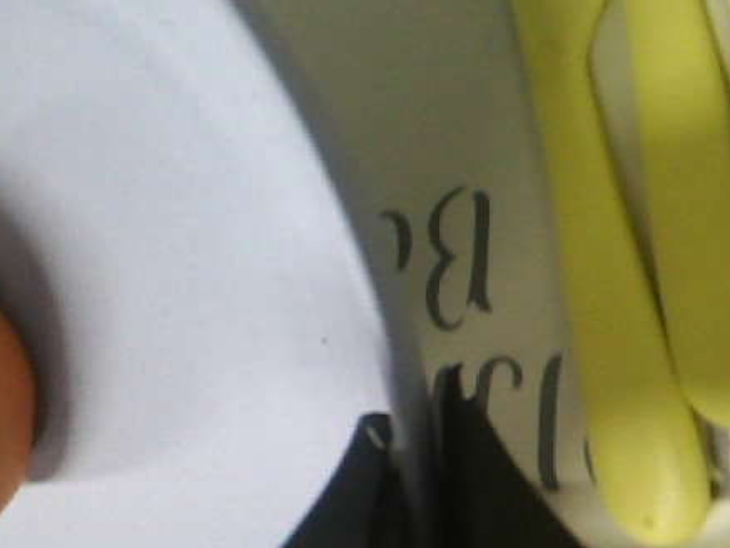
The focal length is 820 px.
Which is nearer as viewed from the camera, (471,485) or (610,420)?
(471,485)

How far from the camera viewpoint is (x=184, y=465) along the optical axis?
6.36 inches

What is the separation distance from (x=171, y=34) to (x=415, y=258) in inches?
3.25

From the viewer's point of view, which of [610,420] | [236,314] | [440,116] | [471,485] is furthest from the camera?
[440,116]

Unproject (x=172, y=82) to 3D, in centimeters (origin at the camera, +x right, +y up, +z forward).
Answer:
(-3.3, 3.3, 14.1)

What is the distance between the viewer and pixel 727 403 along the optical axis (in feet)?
0.498

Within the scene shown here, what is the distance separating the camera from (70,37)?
0.499 feet

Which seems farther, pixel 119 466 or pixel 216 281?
pixel 119 466

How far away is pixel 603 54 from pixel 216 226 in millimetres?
83

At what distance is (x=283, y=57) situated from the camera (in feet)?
0.419

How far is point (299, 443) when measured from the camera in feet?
0.472

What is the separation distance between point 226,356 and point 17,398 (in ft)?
0.173

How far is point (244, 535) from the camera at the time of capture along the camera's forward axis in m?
0.155

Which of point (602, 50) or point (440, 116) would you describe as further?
point (440, 116)

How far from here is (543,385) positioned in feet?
0.591

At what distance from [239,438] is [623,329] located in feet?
0.254

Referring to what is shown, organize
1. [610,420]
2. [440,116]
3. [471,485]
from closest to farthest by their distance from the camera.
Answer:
[471,485], [610,420], [440,116]

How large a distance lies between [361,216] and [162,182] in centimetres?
4.5

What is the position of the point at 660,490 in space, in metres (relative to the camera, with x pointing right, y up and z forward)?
(0.059, -0.043, 0.163)

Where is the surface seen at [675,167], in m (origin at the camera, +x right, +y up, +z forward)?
(0.058, 0.020, 0.152)

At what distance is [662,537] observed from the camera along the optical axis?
0.162 m

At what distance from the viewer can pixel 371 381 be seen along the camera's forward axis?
13.2cm

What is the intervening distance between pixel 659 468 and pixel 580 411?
2.0 cm
